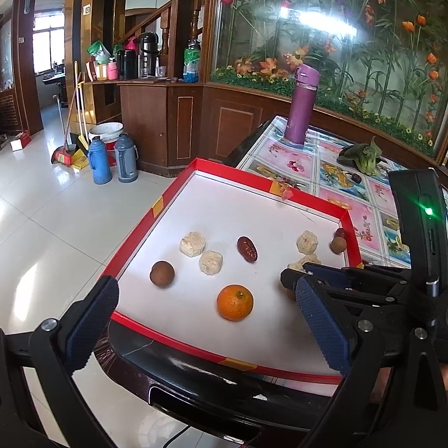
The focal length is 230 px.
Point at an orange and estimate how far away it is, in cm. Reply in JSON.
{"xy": [234, 300], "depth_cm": 18.0}
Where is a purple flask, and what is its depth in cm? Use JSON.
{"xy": [306, 76], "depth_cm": 45.7}
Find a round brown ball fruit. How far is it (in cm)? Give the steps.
Location: (162, 272)
Edge pixels: (156, 285), (168, 262)
Apparent size = sqrt((168 - 156)**2 + (285 - 262)**2) = 26 px
Physical size ~ 2.4 cm
Distance from the camera = focal length * physical size / apparent size = 230 * 2.4 / 26 = 21.2 cm
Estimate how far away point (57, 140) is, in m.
2.271
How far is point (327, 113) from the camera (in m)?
1.140
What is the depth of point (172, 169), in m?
1.696
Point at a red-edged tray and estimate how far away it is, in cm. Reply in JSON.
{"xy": [222, 202], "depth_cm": 31.9}
